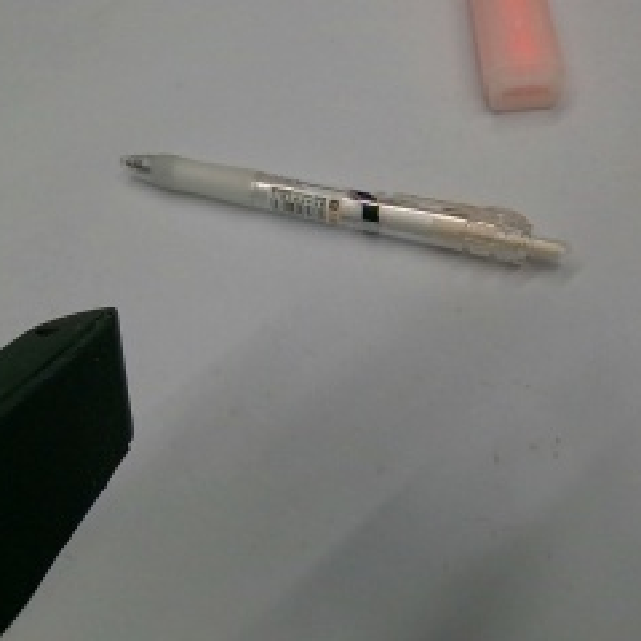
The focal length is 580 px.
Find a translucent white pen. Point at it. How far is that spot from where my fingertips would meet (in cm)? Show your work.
Where the fingertips would meet: at (415, 359), depth: about 11.4 cm
Translucent white pen: at (348, 209), depth: about 17.6 cm
Forward = object depth - fingertip depth = 17.6 - 11.4 = 6.2 cm
Right of the fingertips: about -1.5 cm
Down from the fingertips: about -4.1 cm
Total distance = sqrt(forward^2 + right^2 + down^2) = sqrt(6.2^2 + (-1.5)^2 + (-4.1)^2) = 7.6 cm
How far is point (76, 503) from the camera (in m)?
0.078
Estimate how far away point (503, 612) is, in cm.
12.7
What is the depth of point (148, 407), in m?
0.161
